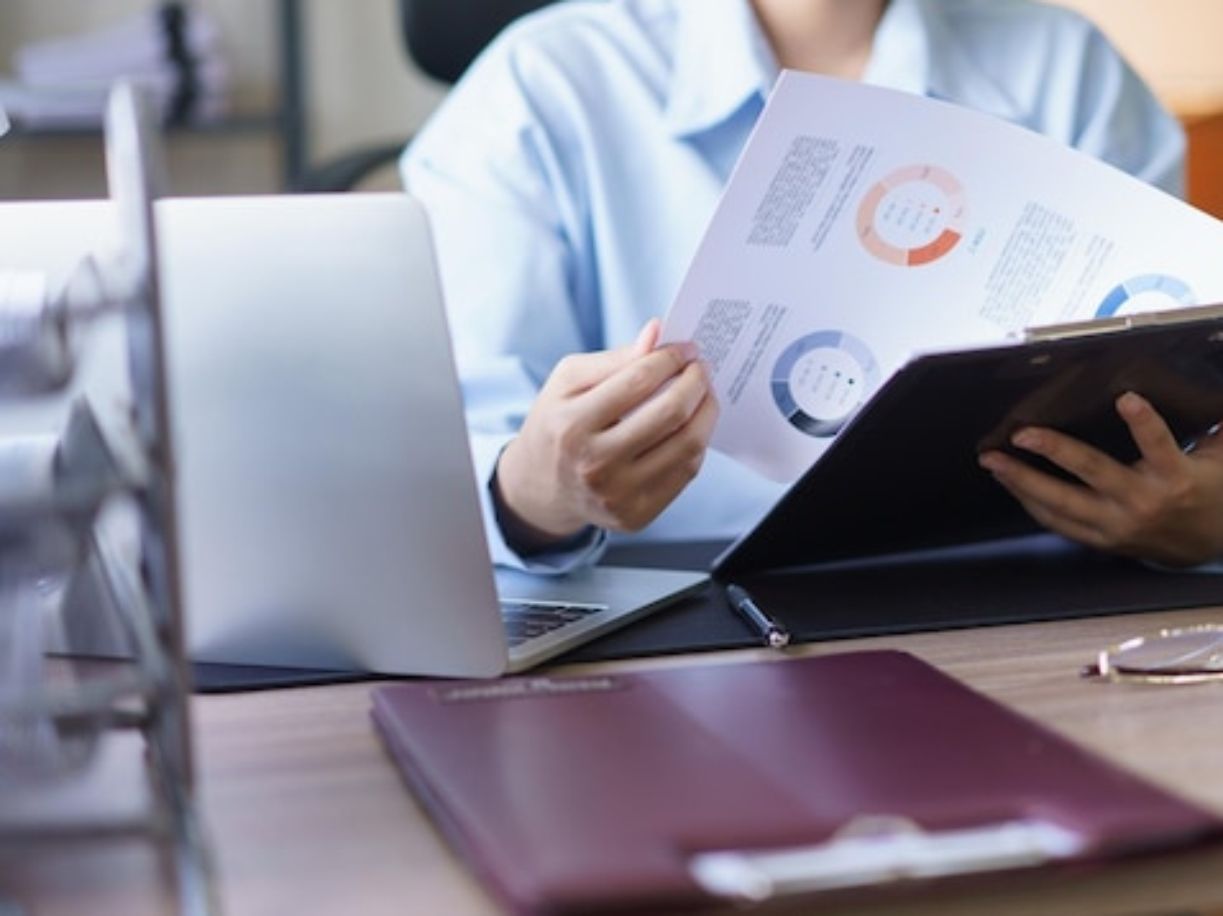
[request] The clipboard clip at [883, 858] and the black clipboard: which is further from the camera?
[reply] the black clipboard
